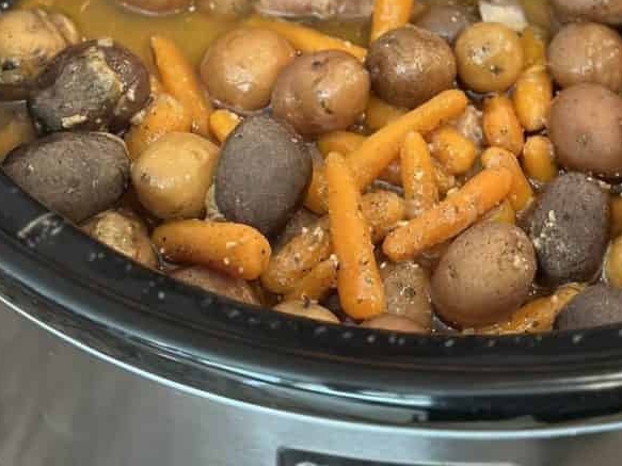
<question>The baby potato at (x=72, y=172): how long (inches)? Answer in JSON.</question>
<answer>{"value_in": 1.6}</answer>
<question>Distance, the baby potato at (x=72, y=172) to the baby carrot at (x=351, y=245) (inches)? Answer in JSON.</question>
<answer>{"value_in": 3.7}</answer>
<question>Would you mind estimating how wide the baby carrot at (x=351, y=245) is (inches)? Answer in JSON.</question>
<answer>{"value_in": 0.5}</answer>
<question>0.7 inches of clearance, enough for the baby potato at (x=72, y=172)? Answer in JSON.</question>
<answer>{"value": false}</answer>
